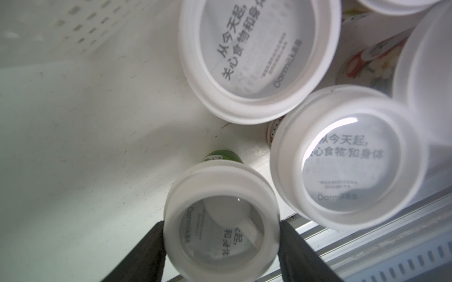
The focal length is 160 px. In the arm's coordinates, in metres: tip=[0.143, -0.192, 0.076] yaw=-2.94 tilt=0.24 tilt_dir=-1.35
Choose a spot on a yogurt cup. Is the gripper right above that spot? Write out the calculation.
Yogurt cup: at (349, 152)
Where the gripper would land: (223, 175)
Error right in the image ≈ 0.068 m
Error up in the image ≈ 0.044 m
Image right, in the arm's axes = (cos(yaw), sin(yaw)) = (cos(-2.94), sin(-2.94)) = (-0.980, -0.200)
Image up, in the arm's axes = (-sin(yaw), cos(yaw)) = (0.200, -0.980)
Move = error right * image right + error up * image up = 0.068 * (-0.980, -0.200) + 0.044 * (0.200, -0.980) = (-0.058, -0.057) m
Target = tip + move = (0.143, -0.192) + (-0.058, -0.057) = (0.085, -0.249) m
Length of the move = sqrt((-0.058)^2 + (-0.057)^2) = 0.081 m
Lined up (within 0.02 m)? 0.081 >= 0.02, so no
